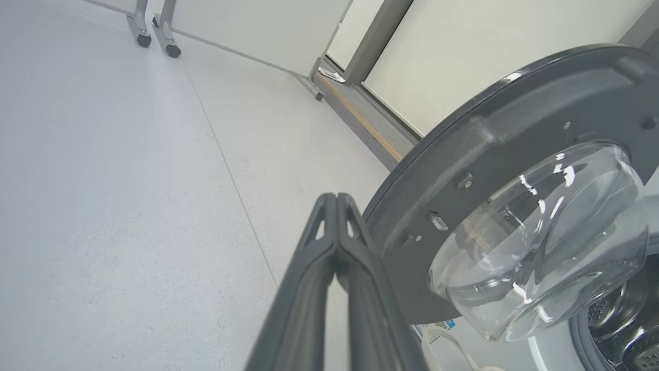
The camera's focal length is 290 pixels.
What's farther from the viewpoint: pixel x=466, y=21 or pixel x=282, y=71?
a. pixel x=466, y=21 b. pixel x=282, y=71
b
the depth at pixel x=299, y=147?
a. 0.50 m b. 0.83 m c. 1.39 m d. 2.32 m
c
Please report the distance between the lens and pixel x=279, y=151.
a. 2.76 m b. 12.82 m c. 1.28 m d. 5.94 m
c
